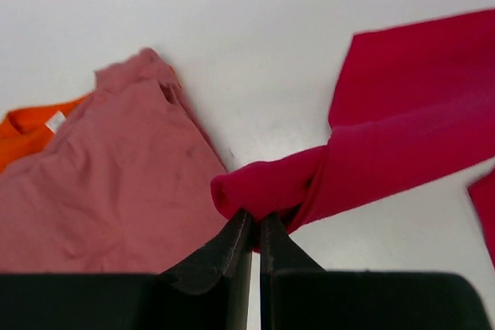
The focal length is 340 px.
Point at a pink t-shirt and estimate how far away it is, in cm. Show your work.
Location: (113, 198)
Edge pixels: (18, 160), (219, 160)
Apparent size = 219 - 18 = 201 px
True size ~ 20.9 cm
Distance from the camera = focal length * true size / apparent size = 340 * 20.9 / 201 = 35.4 cm
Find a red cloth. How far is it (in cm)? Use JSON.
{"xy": [438, 96], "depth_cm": 33.8}
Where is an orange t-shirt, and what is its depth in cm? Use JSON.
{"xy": [26, 134], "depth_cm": 36.5}
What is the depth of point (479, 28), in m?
0.343
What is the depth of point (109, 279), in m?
0.034
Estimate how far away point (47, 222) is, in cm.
33.2
